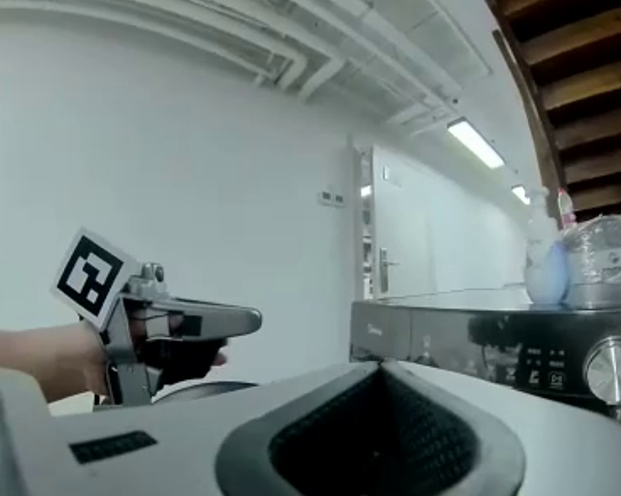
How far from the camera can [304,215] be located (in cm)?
169.9

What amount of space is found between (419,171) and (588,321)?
2.458 meters

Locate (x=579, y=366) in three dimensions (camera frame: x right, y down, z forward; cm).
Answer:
(25.7, 12.8, 15.1)

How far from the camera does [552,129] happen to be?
905 millimetres

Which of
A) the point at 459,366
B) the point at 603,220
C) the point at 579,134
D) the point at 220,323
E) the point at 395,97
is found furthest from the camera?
the point at 395,97

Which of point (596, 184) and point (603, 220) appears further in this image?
point (596, 184)

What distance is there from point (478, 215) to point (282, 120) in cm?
284.3

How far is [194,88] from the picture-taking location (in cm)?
140.8

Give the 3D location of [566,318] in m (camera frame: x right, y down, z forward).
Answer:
(0.255, 0.078, 0.173)

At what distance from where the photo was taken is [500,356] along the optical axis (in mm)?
233

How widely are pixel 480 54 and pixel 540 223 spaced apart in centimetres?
171.5

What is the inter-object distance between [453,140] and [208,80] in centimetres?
254.3

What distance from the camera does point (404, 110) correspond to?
190.4 centimetres

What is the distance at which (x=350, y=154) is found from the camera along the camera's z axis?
6.357 ft

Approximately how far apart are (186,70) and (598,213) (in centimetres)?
292.3

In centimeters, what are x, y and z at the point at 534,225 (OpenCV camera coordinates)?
(31.0, -3.1, 26.8)

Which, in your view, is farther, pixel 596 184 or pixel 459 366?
pixel 596 184

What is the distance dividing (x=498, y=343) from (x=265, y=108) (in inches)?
71.55

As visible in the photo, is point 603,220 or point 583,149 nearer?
point 603,220

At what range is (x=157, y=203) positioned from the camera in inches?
51.34

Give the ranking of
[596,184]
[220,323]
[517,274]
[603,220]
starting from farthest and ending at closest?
[517,274] > [596,184] > [603,220] > [220,323]

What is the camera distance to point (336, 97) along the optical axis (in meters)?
1.938

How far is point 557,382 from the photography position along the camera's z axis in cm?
16.8
